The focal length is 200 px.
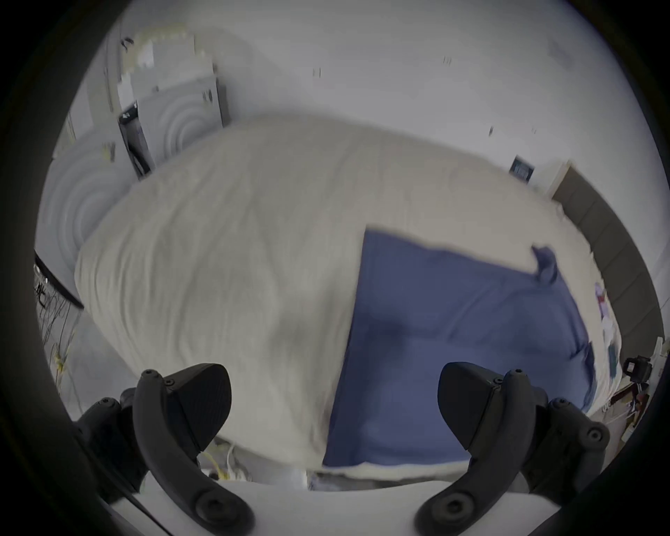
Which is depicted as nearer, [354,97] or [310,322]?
[310,322]

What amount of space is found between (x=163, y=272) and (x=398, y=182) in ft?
1.78

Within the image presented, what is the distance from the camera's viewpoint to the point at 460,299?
274mm

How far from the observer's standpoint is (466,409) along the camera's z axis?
5.5 cm

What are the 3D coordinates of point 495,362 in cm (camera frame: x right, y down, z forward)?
(24.4, 14.4, 21.4)

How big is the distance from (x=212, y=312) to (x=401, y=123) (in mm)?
1155

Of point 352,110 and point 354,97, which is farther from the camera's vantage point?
point 352,110

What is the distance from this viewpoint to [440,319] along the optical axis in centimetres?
25.5

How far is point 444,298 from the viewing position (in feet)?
0.90

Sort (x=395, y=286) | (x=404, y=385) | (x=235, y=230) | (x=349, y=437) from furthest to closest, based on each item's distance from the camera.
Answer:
(x=235, y=230) > (x=395, y=286) > (x=404, y=385) > (x=349, y=437)

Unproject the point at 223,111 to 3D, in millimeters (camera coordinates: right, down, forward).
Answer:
(-745, -1043, 899)

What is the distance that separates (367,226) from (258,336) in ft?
0.82

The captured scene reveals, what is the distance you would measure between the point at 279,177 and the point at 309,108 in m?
0.83

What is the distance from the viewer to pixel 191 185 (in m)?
0.41

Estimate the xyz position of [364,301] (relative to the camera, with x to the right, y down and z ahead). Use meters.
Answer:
(0.039, 0.045, 0.265)

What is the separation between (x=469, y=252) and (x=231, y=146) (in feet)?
2.64

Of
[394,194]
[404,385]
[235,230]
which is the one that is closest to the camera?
[404,385]

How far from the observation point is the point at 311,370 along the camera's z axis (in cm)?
21.0

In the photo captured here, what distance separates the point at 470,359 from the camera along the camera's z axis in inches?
8.63

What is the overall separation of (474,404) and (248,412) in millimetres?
229

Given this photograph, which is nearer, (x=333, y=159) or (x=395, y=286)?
(x=395, y=286)

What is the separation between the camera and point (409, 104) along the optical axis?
0.74 meters

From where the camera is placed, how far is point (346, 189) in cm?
40.7
